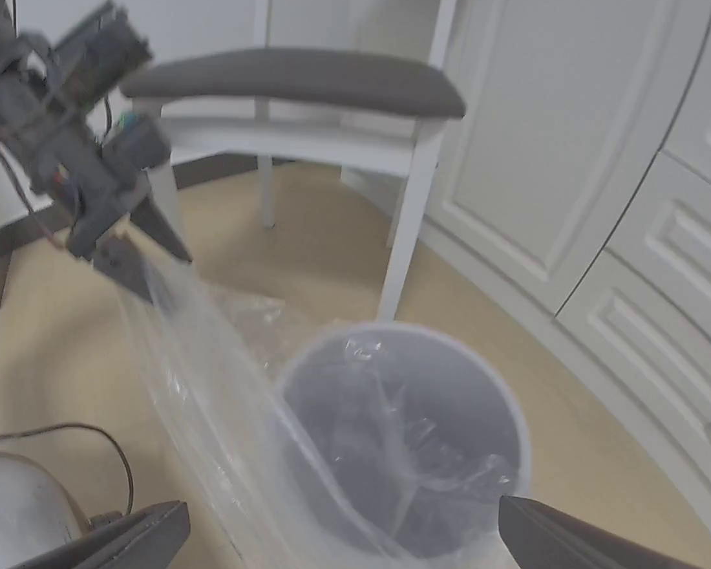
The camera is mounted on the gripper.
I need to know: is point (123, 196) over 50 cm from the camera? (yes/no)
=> no
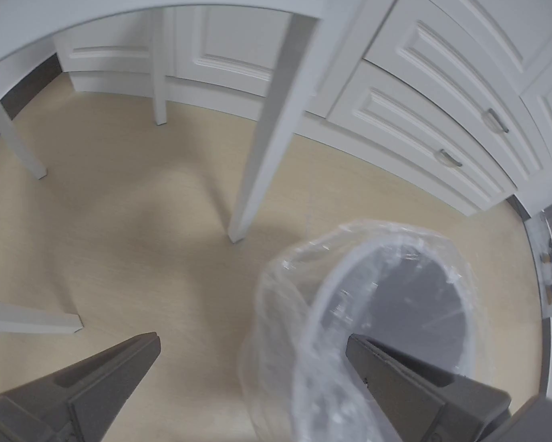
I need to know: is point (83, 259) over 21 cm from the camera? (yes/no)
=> yes
